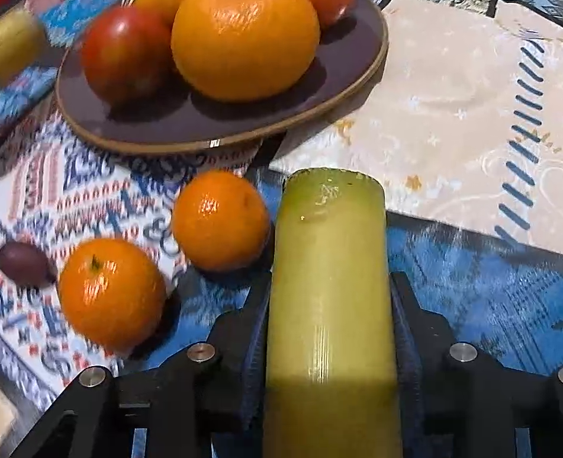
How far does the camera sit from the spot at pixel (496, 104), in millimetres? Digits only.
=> 137
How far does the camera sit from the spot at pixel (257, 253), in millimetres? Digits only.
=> 120
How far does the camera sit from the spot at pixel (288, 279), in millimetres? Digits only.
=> 104
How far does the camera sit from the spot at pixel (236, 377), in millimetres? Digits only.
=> 77
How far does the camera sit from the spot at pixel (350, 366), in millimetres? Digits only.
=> 88
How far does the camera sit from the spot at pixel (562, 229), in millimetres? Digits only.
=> 107
